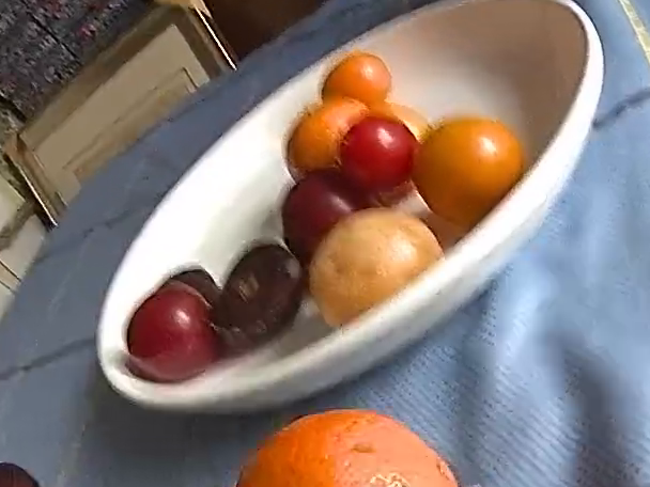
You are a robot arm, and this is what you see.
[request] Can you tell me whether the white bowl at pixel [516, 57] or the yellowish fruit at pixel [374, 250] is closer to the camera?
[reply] the yellowish fruit
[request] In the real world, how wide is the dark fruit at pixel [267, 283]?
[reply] 4.4 cm
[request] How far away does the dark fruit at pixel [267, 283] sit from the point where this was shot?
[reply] 24.7 cm
